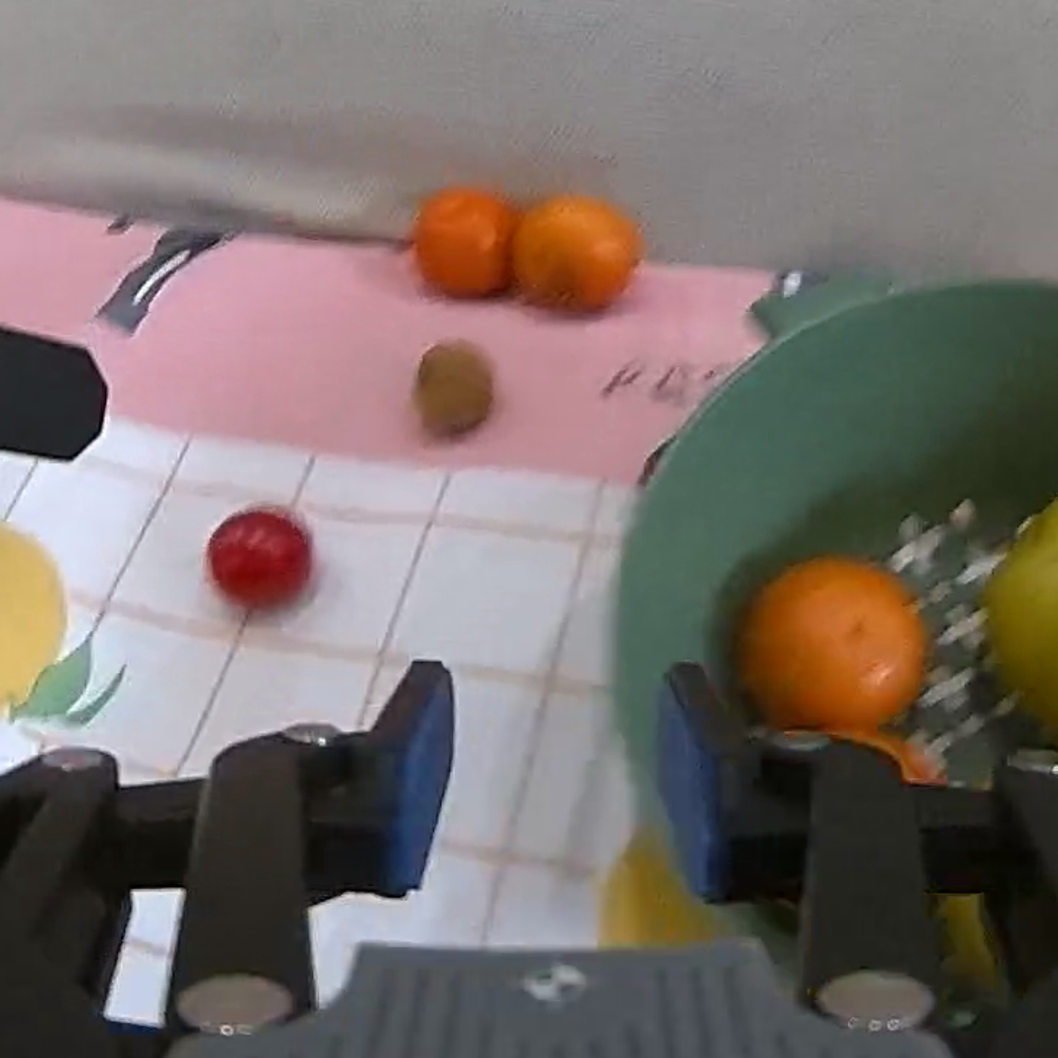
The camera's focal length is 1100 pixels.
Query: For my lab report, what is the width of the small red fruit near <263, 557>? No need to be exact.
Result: 30mm
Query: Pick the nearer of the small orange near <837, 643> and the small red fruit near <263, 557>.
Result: the small orange
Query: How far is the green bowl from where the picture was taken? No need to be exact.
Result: 274mm
